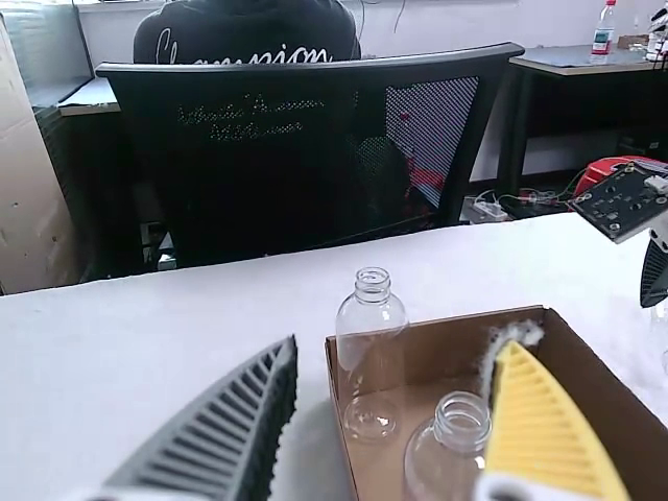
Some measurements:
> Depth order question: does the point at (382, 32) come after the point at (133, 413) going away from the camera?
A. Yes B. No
A
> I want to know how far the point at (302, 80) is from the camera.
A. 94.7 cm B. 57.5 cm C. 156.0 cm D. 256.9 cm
B
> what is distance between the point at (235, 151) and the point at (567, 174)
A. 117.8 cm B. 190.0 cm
B
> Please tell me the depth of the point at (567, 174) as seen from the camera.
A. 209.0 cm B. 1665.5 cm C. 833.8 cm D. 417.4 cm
A
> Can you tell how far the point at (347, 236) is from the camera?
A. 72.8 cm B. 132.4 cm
A
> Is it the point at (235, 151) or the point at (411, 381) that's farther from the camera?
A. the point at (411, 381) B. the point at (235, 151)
B
